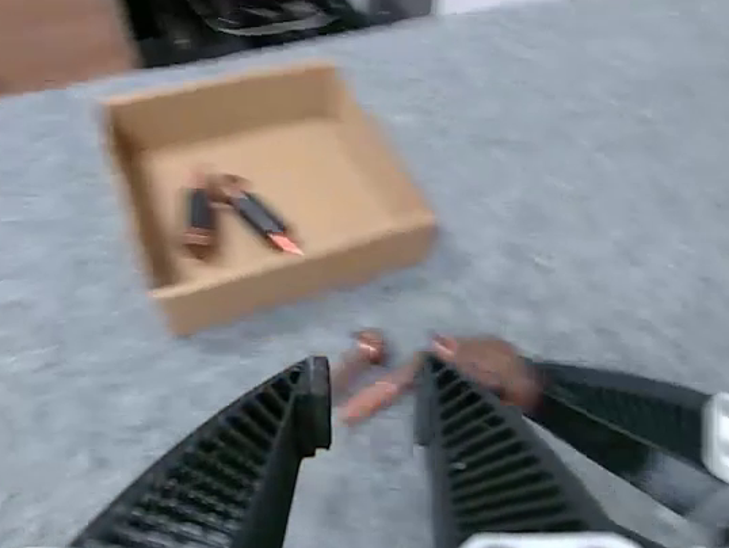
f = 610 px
Where along the depth axis is point (180, 437), counting from the camera?
306 mm.

the depth at point (659, 377)?
326 mm.

Camera-to-point (370, 392) range?
318 mm.

Please tell me the depth of point (243, 285) as seen from the camera.
332 mm.

depth of point (596, 351)
336 mm.

Is the camera closer to point (352, 148) than to point (170, 493)? Yes or no?
No.

Kindly provide the distance between point (659, 377) and point (180, 437).
247 mm.

Estimate, in the real 3D scene, the distance from point (352, 148) to point (596, 351).
207 mm.

